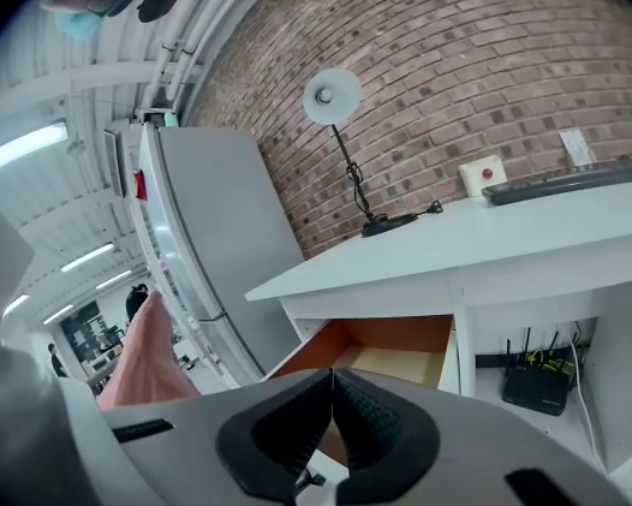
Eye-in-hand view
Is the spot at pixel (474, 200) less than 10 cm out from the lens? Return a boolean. false
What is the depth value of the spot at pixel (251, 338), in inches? about 25.1 in
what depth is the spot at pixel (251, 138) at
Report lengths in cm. about 91.0 cm
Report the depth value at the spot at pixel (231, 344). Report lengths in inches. about 22.6 in
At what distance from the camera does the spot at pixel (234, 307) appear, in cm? about 63.5 cm
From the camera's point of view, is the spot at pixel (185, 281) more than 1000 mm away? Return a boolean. false
